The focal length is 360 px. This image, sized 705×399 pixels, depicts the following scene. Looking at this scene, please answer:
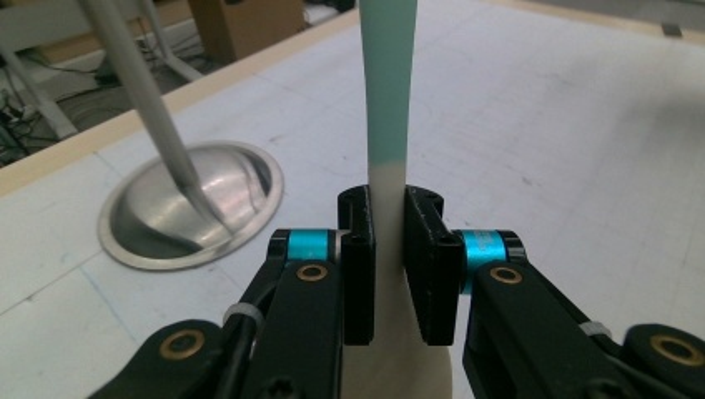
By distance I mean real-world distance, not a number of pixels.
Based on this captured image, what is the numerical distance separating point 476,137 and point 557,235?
0.12m

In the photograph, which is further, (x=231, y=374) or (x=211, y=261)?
(x=211, y=261)

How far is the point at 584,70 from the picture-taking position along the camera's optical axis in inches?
16.87

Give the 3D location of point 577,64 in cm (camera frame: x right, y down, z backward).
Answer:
(27.8, -16.8, -44.3)

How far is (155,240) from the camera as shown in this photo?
26.5 centimetres

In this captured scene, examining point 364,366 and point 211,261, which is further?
point 211,261

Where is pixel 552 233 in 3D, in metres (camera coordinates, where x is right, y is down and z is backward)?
(0.146, 0.025, -0.263)

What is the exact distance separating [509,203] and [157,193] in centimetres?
28.5

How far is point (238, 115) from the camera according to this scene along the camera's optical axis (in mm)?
391

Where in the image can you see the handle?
(388, 100)

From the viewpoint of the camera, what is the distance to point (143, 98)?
0.752 feet

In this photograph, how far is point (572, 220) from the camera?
27.0 cm

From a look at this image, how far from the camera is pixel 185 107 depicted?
0.41 metres

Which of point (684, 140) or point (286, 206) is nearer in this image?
point (286, 206)

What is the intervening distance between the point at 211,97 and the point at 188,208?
0.624 feet

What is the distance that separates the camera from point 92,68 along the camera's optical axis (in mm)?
1970

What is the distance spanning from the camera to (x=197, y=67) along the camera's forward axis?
1.94 metres

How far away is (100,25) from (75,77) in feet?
7.34
